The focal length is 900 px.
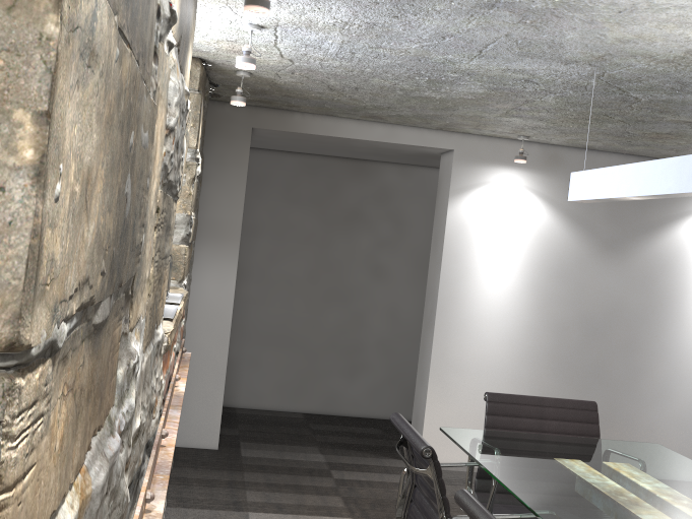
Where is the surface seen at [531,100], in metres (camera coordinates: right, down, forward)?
(0.89, -0.77, 4.33)

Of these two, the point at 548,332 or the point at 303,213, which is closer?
the point at 548,332

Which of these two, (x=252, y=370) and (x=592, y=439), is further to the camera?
(x=252, y=370)

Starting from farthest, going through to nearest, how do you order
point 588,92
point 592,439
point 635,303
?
point 635,303 > point 588,92 > point 592,439

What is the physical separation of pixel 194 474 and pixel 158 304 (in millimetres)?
3090

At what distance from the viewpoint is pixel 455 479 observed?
5.49 m

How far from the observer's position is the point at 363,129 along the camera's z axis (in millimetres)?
5674

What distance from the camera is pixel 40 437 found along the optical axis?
0.68 metres

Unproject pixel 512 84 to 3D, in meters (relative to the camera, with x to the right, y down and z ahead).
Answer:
(0.74, -0.78, 4.00)

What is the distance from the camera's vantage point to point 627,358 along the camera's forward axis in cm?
599

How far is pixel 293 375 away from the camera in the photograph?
7.04 m

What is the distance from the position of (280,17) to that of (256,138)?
3.02m

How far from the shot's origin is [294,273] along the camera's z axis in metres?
7.01

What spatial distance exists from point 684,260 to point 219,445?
10.8 feet

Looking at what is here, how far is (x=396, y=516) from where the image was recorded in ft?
9.79

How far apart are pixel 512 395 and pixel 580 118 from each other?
1.76 metres

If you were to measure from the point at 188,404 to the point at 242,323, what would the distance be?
4.79ft

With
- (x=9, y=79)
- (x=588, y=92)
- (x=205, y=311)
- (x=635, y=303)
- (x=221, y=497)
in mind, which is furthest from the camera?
(x=635, y=303)

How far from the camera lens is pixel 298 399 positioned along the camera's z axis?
7.06 meters

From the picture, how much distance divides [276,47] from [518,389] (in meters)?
3.09

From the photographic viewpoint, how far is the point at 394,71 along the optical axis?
3.99m

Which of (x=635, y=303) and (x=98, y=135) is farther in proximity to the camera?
(x=635, y=303)

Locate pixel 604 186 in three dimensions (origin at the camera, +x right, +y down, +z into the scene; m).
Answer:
(0.91, -0.26, 3.19)
